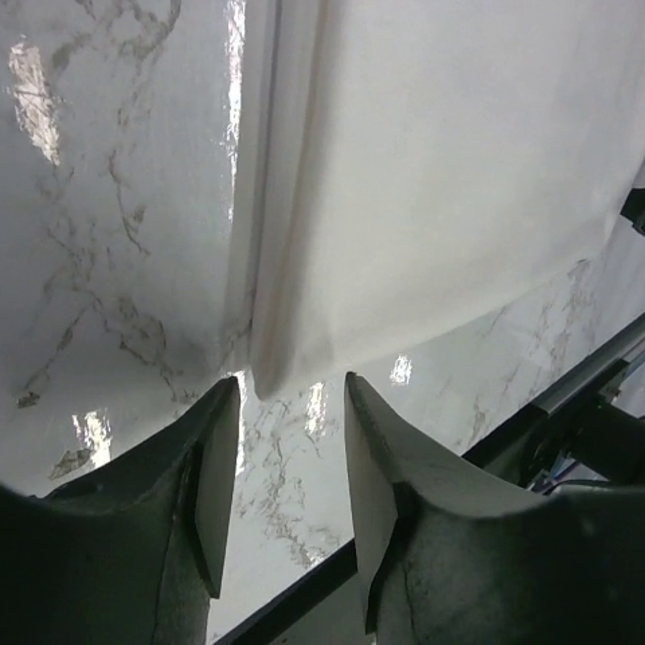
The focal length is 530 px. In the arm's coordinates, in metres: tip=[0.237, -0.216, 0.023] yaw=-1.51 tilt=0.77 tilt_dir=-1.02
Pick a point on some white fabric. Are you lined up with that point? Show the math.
White fabric: at (458, 144)
Going straight down, the gripper lands at: (259, 367)
Offset right in the picture ≈ 0.074 m
Offset up in the picture ≈ 0.056 m
Picture right, in the arm's axes = (cos(yaw), sin(yaw)) = (cos(-1.51), sin(-1.51)) = (0.061, -0.998)
Picture up, in the arm's axes = (-sin(yaw), cos(yaw)) = (0.998, 0.061)
Move = offset right · picture right + offset up · picture up = 0.074 · (0.061, -0.998) + 0.056 · (0.998, 0.061) = (0.060, -0.070) m
Target = tip + move = (0.237, -0.216) + (0.060, -0.070) = (0.297, -0.286) m
Distance to move = √(0.060² + (-0.070)²) = 0.092 m
Lined up (within 0.02 m)? 0.092 ≥ 0.02, so no
